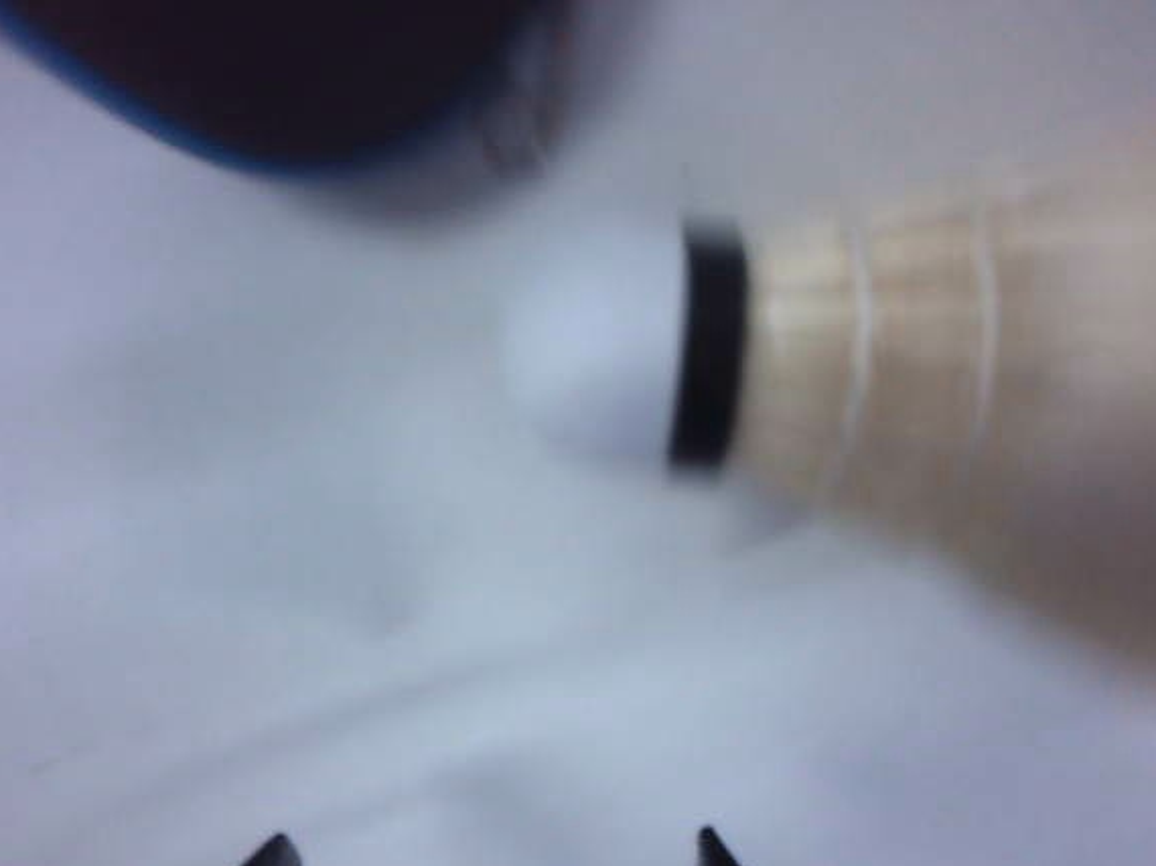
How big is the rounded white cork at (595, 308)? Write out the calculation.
True size ≈ 2.9 cm
Edge pixels: (584, 451), (602, 226)
Apparent size = sqrt((602 - 584)^2 + (451 - 226)^2) = 226 px
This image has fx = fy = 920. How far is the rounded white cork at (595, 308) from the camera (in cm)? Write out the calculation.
Depth = focal length * true size / apparent size = 920 * 2.9 / 226 = 11.8 cm
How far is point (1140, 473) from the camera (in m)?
0.146
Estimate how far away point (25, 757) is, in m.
0.121
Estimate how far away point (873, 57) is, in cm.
10.9
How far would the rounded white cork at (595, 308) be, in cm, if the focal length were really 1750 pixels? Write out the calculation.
Depth = focal length * true size / apparent size = 1750 * 2.9 / 226 = 22.5 cm
